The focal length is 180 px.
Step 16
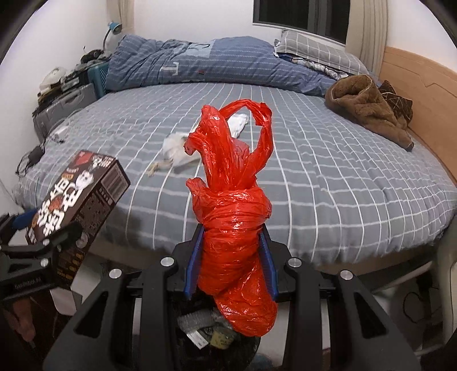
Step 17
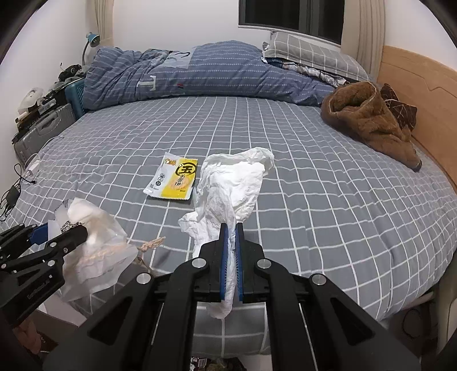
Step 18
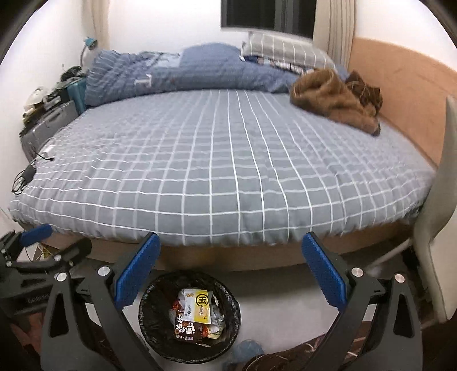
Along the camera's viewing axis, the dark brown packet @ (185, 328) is 16.2 inches out.
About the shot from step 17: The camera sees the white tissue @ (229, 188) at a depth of 5.1 inches.
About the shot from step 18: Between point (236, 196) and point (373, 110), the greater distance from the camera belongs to point (373, 110).
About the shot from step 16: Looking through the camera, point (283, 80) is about 32.8 inches away.
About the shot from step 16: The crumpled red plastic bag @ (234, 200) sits 4.1 inches from the camera.
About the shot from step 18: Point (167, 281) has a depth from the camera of 17.3 inches.
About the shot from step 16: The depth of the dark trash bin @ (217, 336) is 16.4 inches.
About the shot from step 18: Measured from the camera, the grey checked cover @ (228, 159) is 15.6 inches away.
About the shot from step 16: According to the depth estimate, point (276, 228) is 9.2 inches from the camera.
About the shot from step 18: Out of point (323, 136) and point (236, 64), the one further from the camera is point (236, 64).
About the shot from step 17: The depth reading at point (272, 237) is 9.4 inches.
